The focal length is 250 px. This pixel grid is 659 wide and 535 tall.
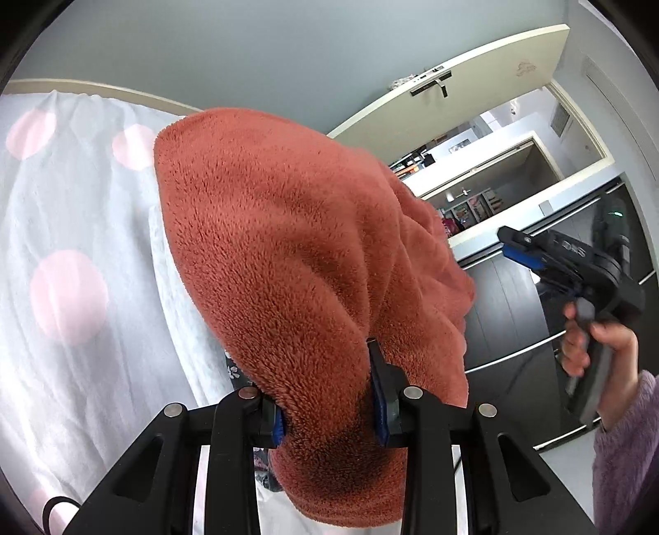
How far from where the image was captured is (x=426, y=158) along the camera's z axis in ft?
10.300

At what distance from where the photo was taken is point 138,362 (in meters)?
0.144

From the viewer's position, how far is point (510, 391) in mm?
1371

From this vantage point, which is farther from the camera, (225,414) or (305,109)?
(305,109)

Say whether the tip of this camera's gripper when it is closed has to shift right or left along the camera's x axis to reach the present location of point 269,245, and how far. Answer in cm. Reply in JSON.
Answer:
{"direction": "left", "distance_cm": 2.1}

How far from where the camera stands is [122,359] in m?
0.134

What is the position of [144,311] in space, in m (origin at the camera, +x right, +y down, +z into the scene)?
(-0.151, 0.026, 0.166)

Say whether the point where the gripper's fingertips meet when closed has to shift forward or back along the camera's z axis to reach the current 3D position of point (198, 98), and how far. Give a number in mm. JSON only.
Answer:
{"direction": "forward", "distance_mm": 637}

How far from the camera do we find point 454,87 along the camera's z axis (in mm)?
1026

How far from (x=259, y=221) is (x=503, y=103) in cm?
225.4

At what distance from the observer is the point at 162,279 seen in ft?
0.517

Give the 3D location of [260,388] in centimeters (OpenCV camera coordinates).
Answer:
(-2.4, 3.9, 8.2)

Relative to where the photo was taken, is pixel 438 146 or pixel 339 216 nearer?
pixel 339 216

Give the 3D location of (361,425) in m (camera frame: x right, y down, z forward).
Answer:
(0.012, 0.056, 0.085)

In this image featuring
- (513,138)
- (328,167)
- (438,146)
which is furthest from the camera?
(438,146)

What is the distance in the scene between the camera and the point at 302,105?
3.401 ft

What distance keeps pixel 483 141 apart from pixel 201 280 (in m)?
3.252

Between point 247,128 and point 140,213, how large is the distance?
160mm

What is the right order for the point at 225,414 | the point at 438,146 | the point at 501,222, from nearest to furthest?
the point at 225,414, the point at 501,222, the point at 438,146

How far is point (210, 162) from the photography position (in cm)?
9.0

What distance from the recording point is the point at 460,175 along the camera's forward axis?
2.468m

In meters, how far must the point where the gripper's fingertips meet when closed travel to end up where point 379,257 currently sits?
0.053

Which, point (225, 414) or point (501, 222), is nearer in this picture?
point (225, 414)

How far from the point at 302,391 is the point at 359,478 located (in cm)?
5.2

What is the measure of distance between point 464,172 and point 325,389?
3.080 metres

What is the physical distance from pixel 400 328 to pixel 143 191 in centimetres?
25.6

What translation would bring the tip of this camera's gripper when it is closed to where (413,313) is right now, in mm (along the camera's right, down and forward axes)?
(47, -16, 4)
